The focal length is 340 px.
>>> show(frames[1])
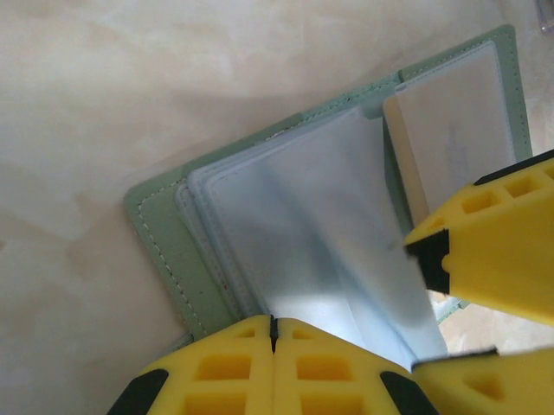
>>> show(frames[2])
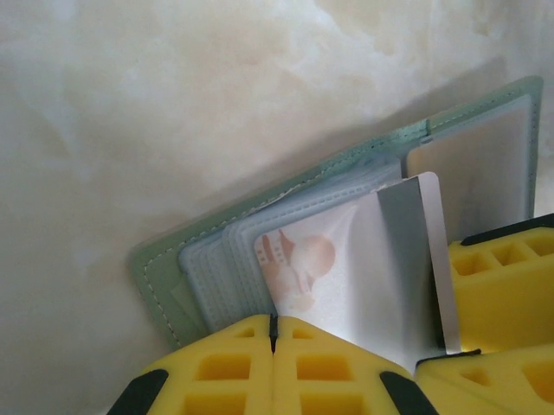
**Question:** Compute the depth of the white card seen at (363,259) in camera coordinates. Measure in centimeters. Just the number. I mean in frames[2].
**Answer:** 10.3

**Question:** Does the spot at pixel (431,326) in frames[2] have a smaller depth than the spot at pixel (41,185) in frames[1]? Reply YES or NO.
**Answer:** NO

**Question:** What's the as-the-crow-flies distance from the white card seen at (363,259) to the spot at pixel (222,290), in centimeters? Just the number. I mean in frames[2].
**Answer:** 4.3

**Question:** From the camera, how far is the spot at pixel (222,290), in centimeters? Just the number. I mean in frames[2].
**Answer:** 9.0

